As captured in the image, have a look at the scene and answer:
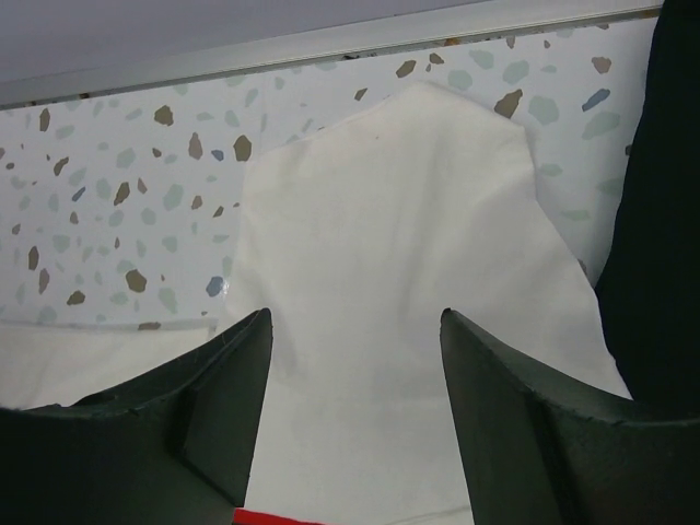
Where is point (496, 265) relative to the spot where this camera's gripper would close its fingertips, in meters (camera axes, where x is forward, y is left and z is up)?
(0.095, -0.079, 0.020)

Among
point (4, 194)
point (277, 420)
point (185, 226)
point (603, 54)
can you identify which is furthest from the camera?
point (4, 194)

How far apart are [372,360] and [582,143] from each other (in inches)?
6.77

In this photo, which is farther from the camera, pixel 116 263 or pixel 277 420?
pixel 116 263

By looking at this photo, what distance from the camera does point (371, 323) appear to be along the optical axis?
0.263m

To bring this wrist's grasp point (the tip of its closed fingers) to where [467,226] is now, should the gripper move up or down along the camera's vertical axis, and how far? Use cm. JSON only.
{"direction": "up", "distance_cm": 4.3}

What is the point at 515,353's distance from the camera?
102 millimetres

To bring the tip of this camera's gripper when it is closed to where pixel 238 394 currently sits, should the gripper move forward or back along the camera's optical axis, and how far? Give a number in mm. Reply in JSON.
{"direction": "back", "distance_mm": 41}

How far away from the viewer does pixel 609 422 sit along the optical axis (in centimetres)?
5.0

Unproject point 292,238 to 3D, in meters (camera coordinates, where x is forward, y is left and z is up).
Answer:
(0.284, 0.044, 0.020)

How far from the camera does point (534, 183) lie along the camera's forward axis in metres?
0.242

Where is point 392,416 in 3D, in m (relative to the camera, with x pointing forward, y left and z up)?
(0.257, -0.020, -0.088)

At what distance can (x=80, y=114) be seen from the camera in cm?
35.3

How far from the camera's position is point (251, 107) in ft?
0.996

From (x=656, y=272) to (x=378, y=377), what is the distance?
15.6 cm

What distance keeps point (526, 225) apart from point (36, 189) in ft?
1.279

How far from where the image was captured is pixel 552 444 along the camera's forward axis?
0.208 ft

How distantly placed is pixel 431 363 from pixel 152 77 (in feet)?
0.997

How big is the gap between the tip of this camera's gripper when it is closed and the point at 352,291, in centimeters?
11.9

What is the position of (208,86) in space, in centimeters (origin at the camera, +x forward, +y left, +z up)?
(31.6, 11.1, 13.5)

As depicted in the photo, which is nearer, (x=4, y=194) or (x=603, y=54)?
(x=603, y=54)

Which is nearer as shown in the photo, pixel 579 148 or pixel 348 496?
pixel 579 148

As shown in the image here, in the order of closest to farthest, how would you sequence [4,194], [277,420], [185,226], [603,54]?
[603,54] → [277,420] → [185,226] → [4,194]

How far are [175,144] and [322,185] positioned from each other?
12.7 centimetres

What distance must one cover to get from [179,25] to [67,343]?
10.16 inches

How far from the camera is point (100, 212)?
0.338 metres

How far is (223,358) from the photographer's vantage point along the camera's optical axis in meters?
0.099
